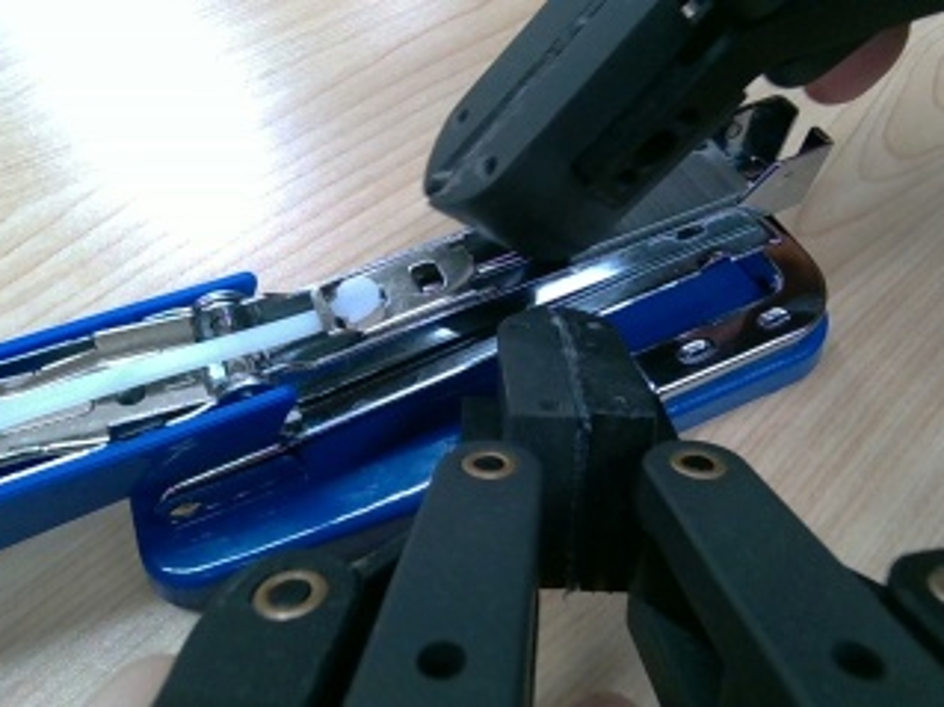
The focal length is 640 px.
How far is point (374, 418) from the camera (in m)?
0.105
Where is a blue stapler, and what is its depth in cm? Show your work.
Pixel: (276, 433)
Endpoints: (317, 285), (391, 519)
Span in the image = sqrt((391 - 317)^2 + (519 - 285)^2) = 245 px
Physical span: about 3.8 cm
Depth = focal length * physical span / span in the image = 640 * 3.8 / 245 = 9.9 cm
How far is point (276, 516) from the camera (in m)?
0.101
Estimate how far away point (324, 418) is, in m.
0.102
